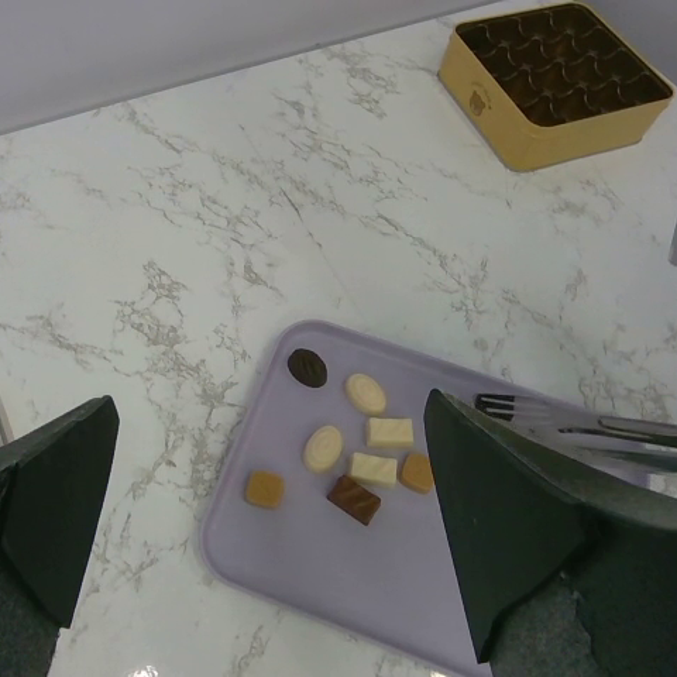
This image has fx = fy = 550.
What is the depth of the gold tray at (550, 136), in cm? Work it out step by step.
Real size ≈ 19.7 cm
Edges: (459, 106), (642, 59)
Size in pixels = sqrt((642 - 459)^2 + (106 - 59)^2) = 189 px
Distance = focal length * real size / size in pixels = 550 * 19.7 / 189 = 57.3 cm
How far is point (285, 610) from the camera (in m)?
0.375
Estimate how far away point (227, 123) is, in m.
0.600
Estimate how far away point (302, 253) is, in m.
0.521
